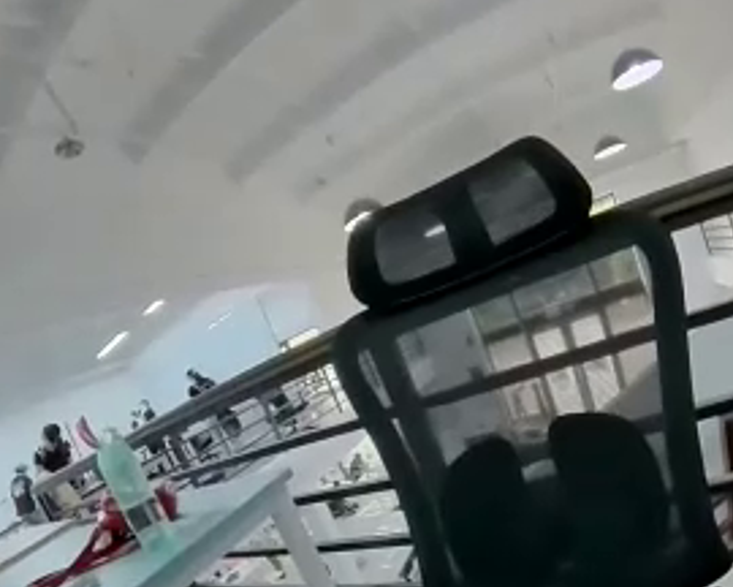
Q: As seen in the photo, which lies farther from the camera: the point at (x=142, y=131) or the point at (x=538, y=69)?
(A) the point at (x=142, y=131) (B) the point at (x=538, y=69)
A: B
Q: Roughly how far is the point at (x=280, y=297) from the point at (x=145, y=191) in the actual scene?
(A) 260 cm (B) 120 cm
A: A
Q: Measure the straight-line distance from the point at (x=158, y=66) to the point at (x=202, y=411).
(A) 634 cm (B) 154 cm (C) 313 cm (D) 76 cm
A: C
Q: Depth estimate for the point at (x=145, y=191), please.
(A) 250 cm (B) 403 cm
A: B
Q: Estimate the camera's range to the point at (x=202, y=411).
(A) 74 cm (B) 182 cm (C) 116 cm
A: C
